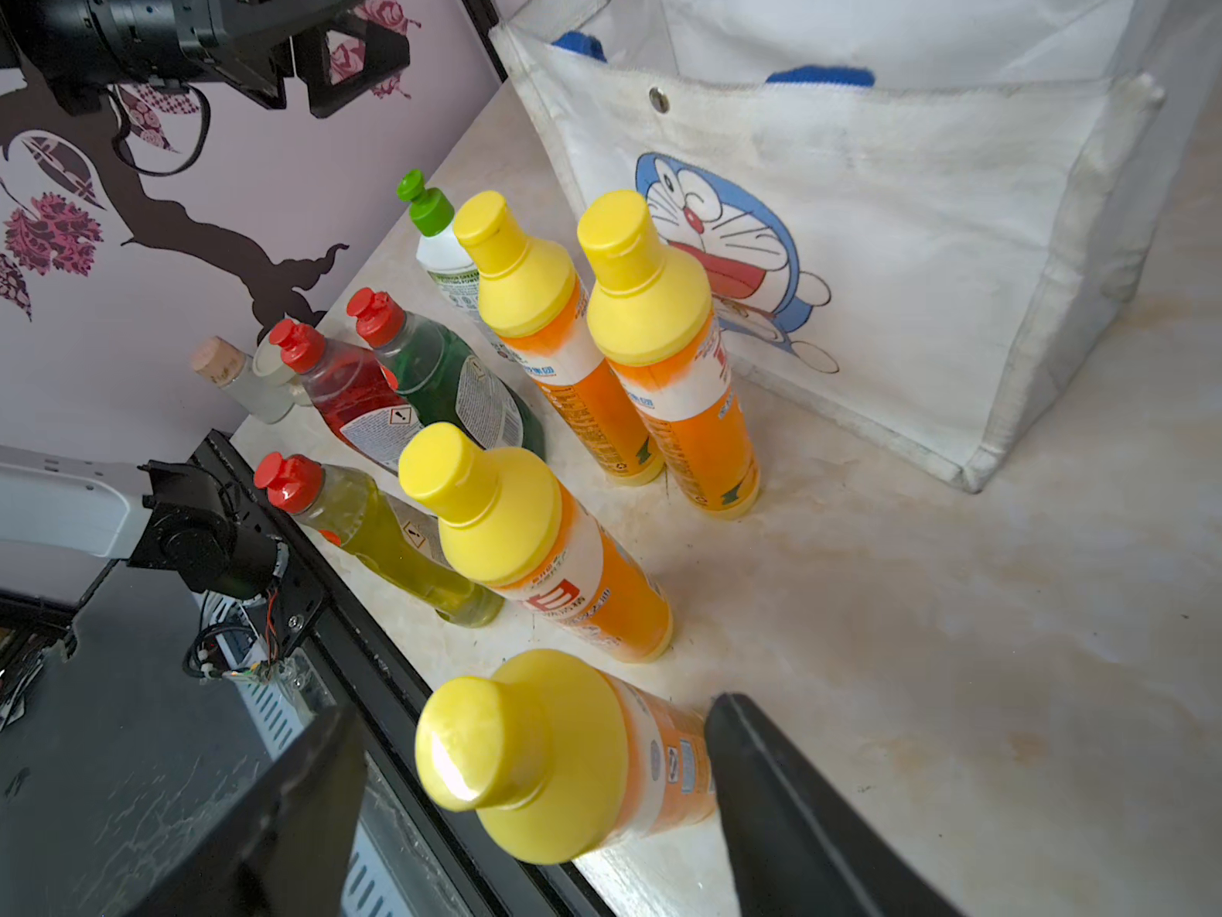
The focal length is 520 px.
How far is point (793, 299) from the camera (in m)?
0.294
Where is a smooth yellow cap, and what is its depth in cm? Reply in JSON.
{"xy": [650, 312], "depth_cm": 20.8}
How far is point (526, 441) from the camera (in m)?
0.441
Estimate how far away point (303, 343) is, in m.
0.350
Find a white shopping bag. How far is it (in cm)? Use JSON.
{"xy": [913, 225], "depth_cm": 20.5}
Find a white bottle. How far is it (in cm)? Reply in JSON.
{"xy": [443, 257], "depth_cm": 41.0}
